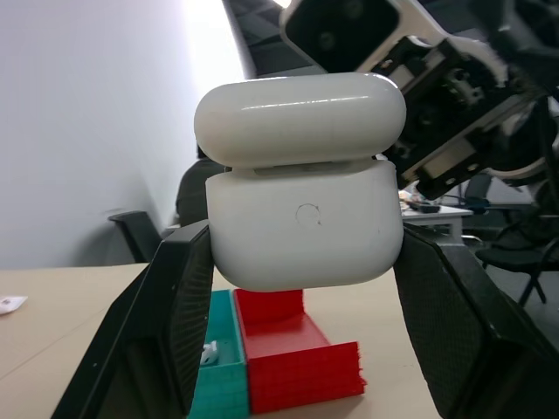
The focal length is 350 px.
Q1. The spot at pixel (x=243, y=401) and the spot at pixel (x=177, y=248): which of them is farther from the lens?
A1. The spot at pixel (x=243, y=401).

Q2. Estimate how far from the lens the spot at pixel (x=445, y=316) is. Answer in m.
A2. About 0.067 meters.

Q3. Compute the depth of the spot at pixel (x=333, y=232) in camera coordinates. Answer in m.
A3. About 0.085 meters.

Q4. For this image, determine the depth of the spot at pixel (x=400, y=230). Answer in m.
A4. About 0.090 meters.

